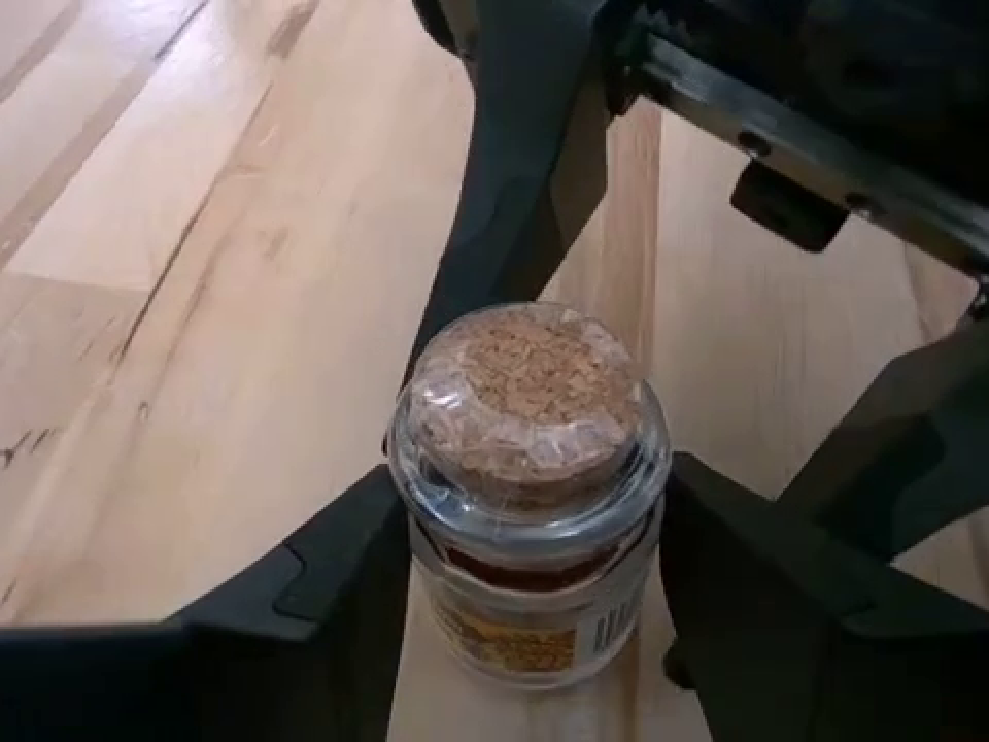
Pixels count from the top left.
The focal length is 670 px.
camera-to-cork-topped spice jar distance: 79 mm
depth to the cork stopper: 84 mm
the cork-topped spice jar width, estimated: 35 mm
the cork stopper measured width: 29 mm
